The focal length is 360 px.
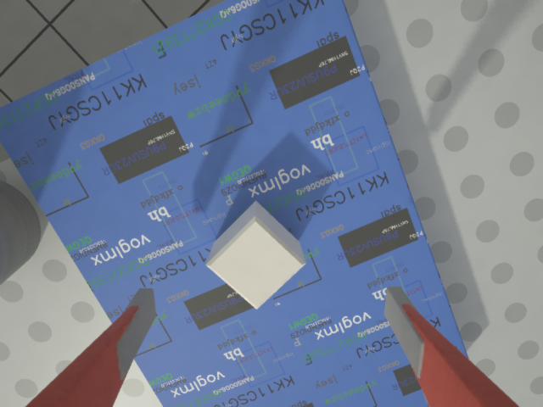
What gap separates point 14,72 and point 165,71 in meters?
0.09

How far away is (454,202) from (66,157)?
19.6 centimetres

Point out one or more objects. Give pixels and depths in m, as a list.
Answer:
- book (198,163): 0.162 m
- block (255,255): 0.143 m

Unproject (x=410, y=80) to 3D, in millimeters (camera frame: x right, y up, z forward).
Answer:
(70, 62, 183)

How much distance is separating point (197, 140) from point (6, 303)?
0.15m

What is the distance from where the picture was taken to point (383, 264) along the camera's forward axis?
0.18 metres

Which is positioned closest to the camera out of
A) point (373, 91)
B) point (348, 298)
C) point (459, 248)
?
point (373, 91)

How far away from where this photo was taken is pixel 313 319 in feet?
0.60

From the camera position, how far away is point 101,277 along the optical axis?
173 mm

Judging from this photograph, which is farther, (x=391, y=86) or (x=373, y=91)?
(x=391, y=86)

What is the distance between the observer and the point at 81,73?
5.98 inches

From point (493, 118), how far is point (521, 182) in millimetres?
40

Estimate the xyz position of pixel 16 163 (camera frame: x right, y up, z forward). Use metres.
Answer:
(-0.112, 0.018, 0.160)

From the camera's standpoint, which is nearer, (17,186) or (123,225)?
(123,225)

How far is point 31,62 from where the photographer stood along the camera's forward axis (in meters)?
0.18

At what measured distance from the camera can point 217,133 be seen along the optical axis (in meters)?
0.16

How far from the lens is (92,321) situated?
0.684ft

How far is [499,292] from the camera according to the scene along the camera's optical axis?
21.3 cm
